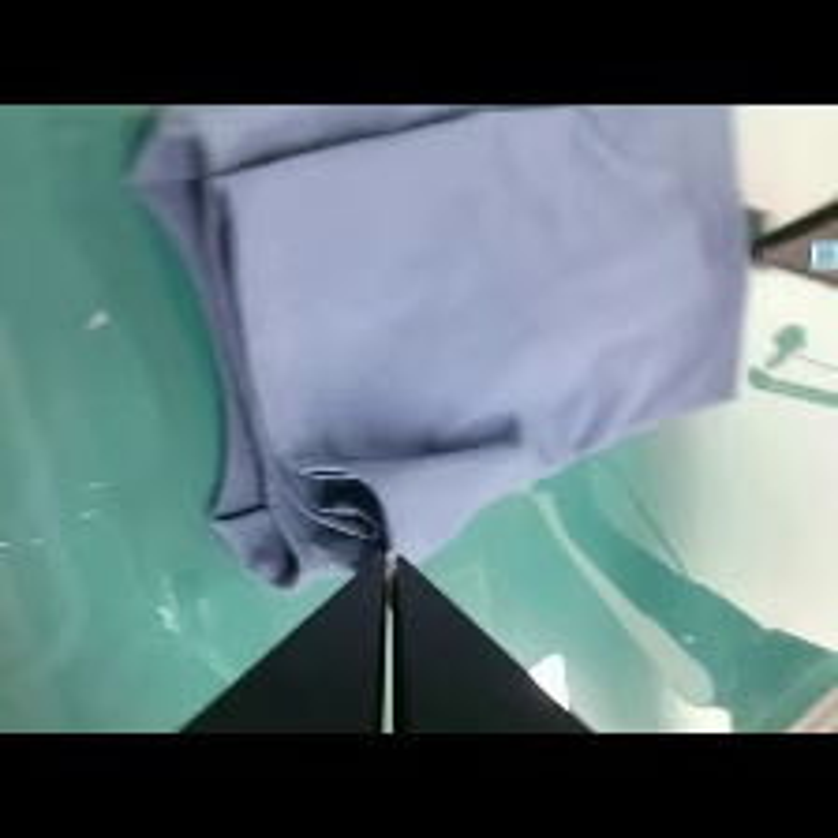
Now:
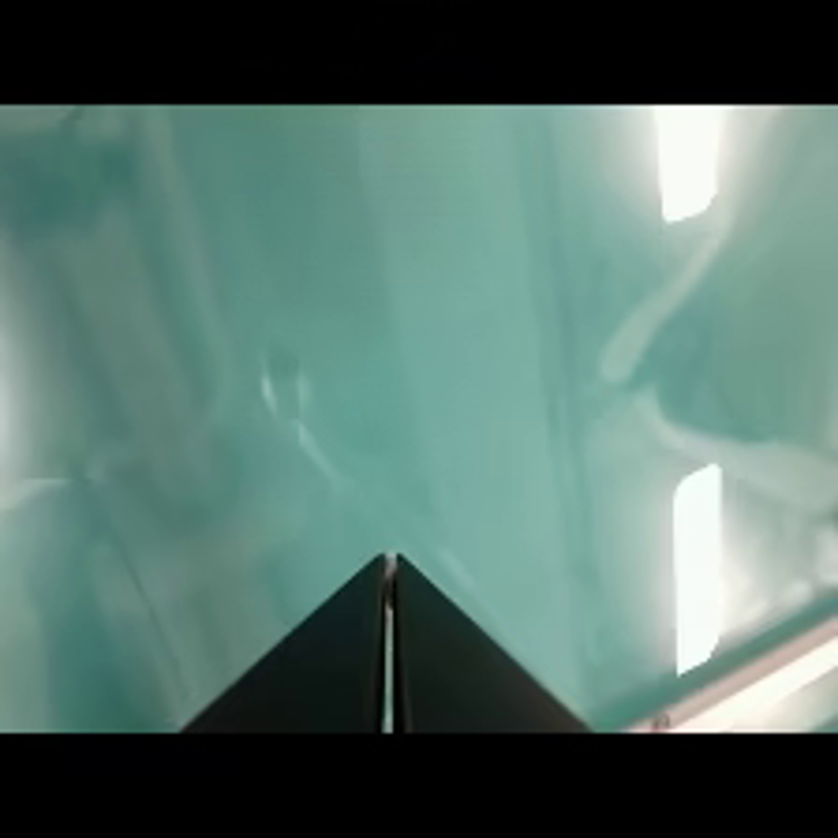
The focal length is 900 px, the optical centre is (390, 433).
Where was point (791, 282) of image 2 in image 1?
[687, 491]
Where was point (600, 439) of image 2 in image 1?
[564, 631]
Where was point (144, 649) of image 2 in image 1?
out of view
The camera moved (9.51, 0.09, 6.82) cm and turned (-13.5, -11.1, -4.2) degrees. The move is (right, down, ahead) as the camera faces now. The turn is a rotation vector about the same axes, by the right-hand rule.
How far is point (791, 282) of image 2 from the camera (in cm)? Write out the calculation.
In image 1: (687, 491)
Lens distortion: small
Without the rotation = (687, 491) rotated by (13.5, 11.1, 4.2) degrees = (904, 303)
Parallax in x = 904 - 791 = 113 px
Pixels from centre = 904 - 390 = 514 px
Depth = (focal length * move right - pixels from centre * move ahead) / parallax = (900 * 9.51 - 514 * 6.82) / 113 = (8559 - 3505.48) / 113 = 5053.52 / 113 = 44.7 cm
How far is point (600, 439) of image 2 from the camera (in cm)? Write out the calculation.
In image 1: (564, 631)
Lens distortion: small
Without the rotation = (564, 631) rotated by (13.5, 11.1, 4.2) degrees = (740, 439)
Parallax in x = 740 - 600 = 140 px
Pixels from centre = 740 - 390 = 350 px
Depth = (focal length * move right - pixels from centre * move ahead) / parallax = (900 * 9.51 - 350 * 6.82) / 140 = (8559 - 2387) / 140 = 6172 / 140 = 44.1 cm
